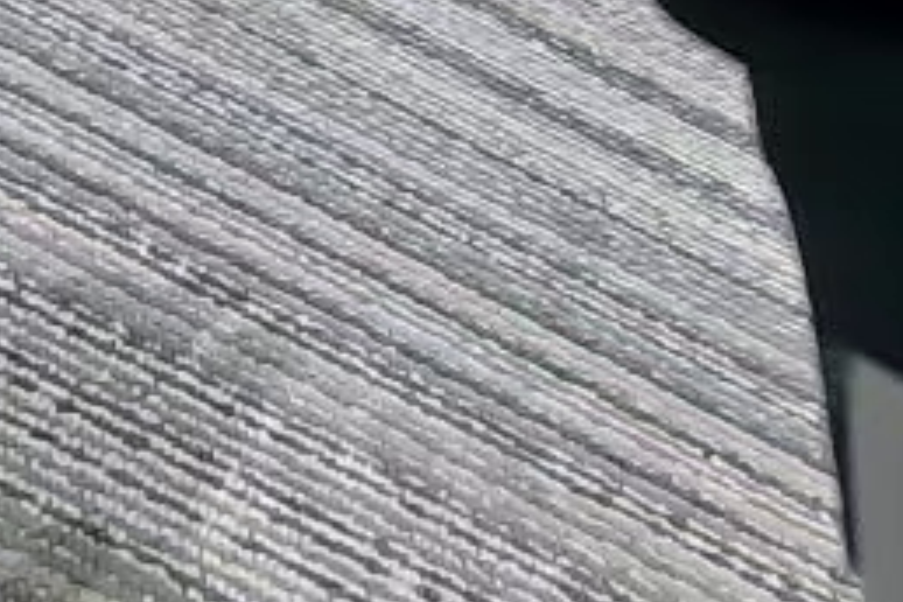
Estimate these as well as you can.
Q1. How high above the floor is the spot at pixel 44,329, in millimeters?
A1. About 0 mm.

